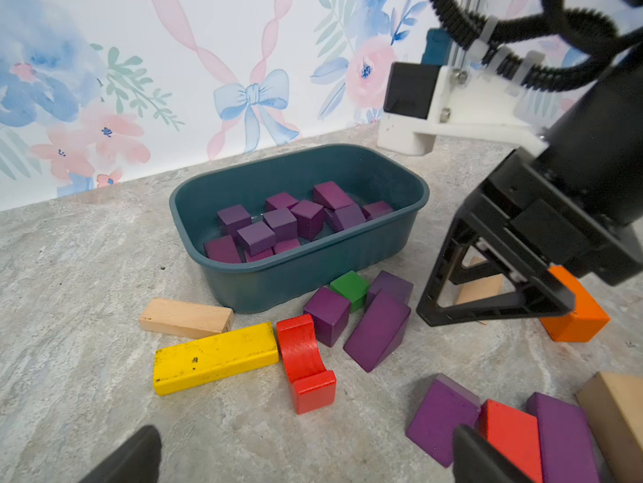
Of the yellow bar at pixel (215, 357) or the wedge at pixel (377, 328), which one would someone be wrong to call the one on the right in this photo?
the yellow bar

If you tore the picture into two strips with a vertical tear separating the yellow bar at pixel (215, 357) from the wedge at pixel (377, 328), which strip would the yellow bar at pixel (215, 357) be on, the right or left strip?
left

